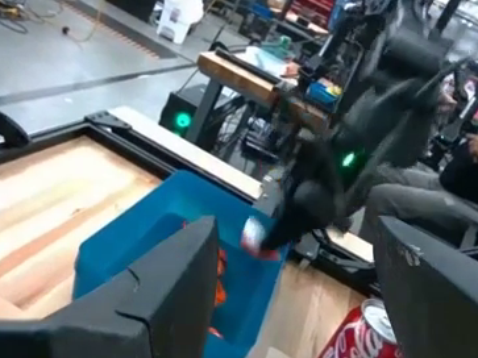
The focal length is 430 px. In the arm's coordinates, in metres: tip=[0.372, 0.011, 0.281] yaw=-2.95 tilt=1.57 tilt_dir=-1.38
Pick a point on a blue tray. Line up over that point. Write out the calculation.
Blue tray: pixel (121, 240)
Where the gripper would land: below the picture
Error right in the picture ≈ -0.072 m
Error up in the picture ≈ 0.334 m
Picture right, in the arm's axes = (cos(yaw), sin(yaw)) = (cos(-2.95), sin(-2.95)) = (-0.982, -0.190)
Picture up, in the arm's axes = (-sin(yaw), cos(yaw)) = (0.190, -0.982)
Move = error right · picture right + error up · picture up = -0.072 · (-0.982, -0.190) + 0.334 · (0.190, -0.982) = (0.134, -0.314) m
New position = tip + move = (0.372, 0.011) + (0.134, -0.314) = (0.506, -0.303) m
Length of the move = √(0.134² + (-0.314)²) = 0.341 m
Lined up before moving (within 0.02 m)? 0.341 ≥ 0.02, so no
